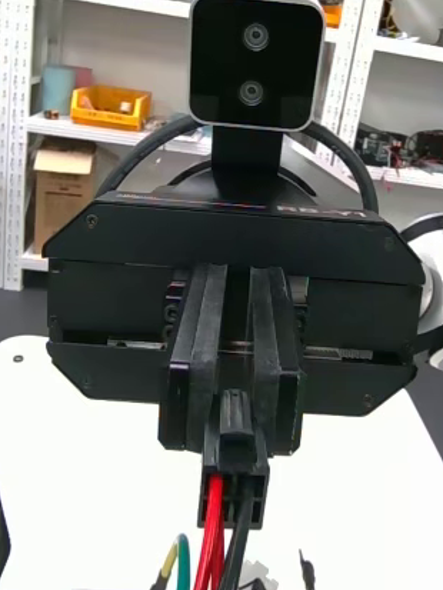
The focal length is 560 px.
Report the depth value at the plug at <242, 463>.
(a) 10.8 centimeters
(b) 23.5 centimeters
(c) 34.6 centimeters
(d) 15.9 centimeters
a

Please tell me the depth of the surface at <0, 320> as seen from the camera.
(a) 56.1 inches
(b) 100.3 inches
b

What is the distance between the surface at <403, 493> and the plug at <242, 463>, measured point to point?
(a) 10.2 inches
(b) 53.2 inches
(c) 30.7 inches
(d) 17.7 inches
c

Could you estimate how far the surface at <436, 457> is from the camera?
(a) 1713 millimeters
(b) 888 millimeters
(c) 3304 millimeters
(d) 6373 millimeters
b

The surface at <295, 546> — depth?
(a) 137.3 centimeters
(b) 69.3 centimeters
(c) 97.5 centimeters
b

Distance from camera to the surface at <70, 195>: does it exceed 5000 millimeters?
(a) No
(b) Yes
a

